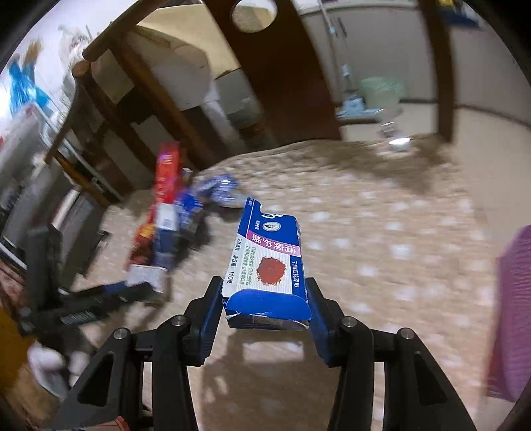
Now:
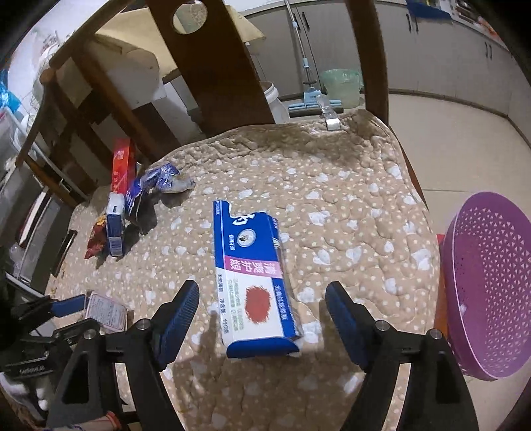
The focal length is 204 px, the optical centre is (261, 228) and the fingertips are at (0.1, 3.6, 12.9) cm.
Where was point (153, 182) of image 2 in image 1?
[209, 193]
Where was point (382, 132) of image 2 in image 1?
[453, 159]
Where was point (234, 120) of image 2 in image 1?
[299, 132]
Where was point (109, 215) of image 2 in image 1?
[159, 229]
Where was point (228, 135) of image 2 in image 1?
[294, 148]
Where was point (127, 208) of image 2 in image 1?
[180, 222]
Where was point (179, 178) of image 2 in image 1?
[242, 192]
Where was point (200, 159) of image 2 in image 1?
[261, 171]
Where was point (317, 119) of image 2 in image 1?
[385, 138]
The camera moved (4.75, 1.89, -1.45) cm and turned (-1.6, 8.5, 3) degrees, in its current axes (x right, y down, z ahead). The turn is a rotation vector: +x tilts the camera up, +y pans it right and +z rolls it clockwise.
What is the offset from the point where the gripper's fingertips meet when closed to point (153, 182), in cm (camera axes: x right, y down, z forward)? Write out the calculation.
In image 1: (209, 193)
Lens distortion: too large to triangulate
Depth by eye ≈ 26.4 cm
Right of the camera ≈ -15.9 cm
Down from the camera ≈ -6.7 cm
Offset = (right, down, depth) - fingertips = (-15.9, -6.7, 26.4) - (0.1, 3.6, 12.9) = (-16.0, -10.3, 13.5) cm
Between the fingers? no
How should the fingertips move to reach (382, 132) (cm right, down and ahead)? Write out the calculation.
In image 1: (453, 159)
Lens distortion: too large to triangulate
Depth by eye ≈ 18.3 cm
Right of the camera ≈ 13.7 cm
Down from the camera ≈ -10.9 cm
Offset = (right, down, depth) - fingertips = (13.7, -10.9, 18.3) - (0.1, 3.6, 12.9) = (13.6, -14.5, 5.4) cm
Between the fingers? no
